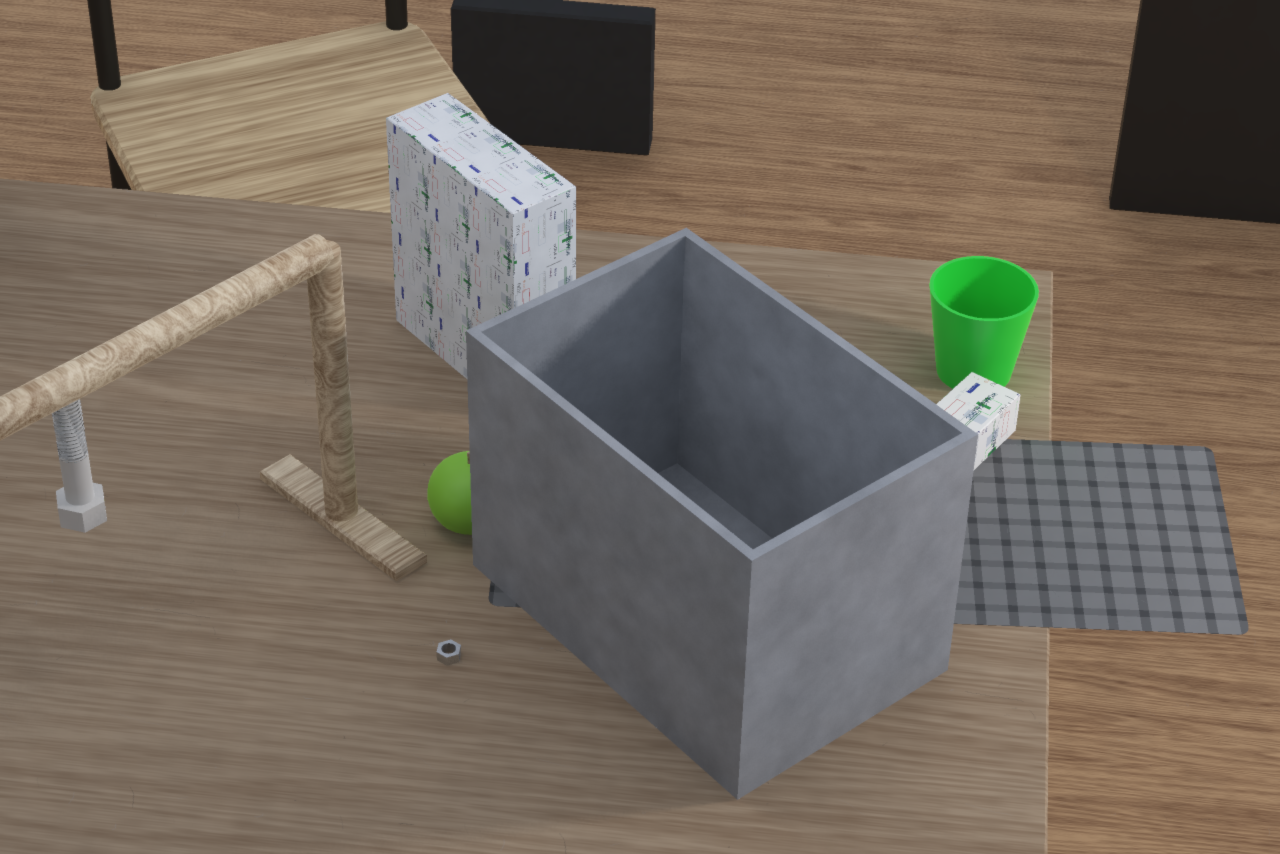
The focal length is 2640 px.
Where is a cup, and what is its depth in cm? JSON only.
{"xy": [980, 317], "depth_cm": 216.1}
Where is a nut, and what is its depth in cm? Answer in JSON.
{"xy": [448, 648], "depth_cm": 189.3}
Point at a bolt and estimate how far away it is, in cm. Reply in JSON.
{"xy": [76, 473], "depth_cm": 176.6}
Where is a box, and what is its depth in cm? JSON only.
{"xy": [470, 224], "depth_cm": 202.7}
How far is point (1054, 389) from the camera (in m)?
3.59
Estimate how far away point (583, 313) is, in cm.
188.7
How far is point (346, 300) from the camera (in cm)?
221.5
